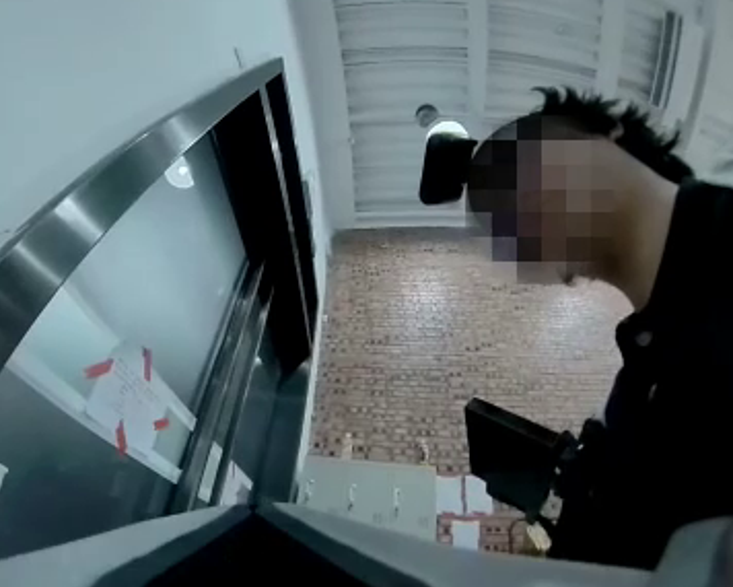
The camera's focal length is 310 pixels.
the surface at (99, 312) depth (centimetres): 52.5
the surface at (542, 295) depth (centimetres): 422.2
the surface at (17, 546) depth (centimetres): 18.8
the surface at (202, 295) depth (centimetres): 107.8
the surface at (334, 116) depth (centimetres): 420.7
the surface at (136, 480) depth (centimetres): 56.7
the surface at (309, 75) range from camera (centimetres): 371.6
